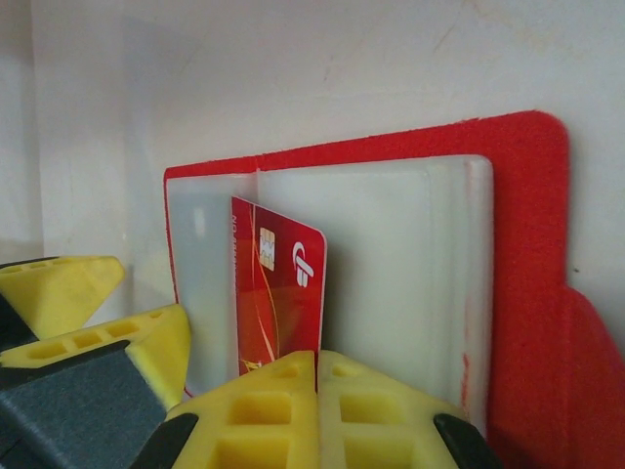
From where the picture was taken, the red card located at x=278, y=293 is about 10.8 centimeters away.
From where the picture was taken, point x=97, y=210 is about 29.7 centimeters away.
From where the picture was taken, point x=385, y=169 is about 8.8 centimeters away.
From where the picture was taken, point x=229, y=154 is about 14.5 centimeters away.
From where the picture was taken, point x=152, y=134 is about 20.3 centimeters away.
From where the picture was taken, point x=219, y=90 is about 14.9 centimeters away.
